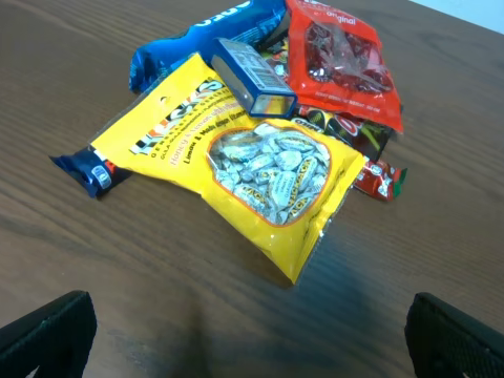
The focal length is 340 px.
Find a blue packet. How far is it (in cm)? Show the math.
Location: (247, 22)
Opposite edges: (198, 23), (212, 56)
Apparent span = √((212 - 198)² + (56 - 23)²) = 36 px
Actual span ≈ 2.9 cm
Depth = focal length × actual span / apparent span = 340 × 2.9 / 36 = 27.4 cm
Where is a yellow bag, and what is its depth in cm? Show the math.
Location: (270, 171)
Opposite edges: (143, 100), (329, 219)
Apparent span = √((329 - 143)² + (219 - 100)²) = 221 px
Actual span ≈ 15.4 cm
Depth = focal length × actual span / apparent span = 340 × 15.4 / 221 = 23.7 cm
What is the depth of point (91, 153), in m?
0.221
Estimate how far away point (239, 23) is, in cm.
29.9
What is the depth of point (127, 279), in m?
0.200
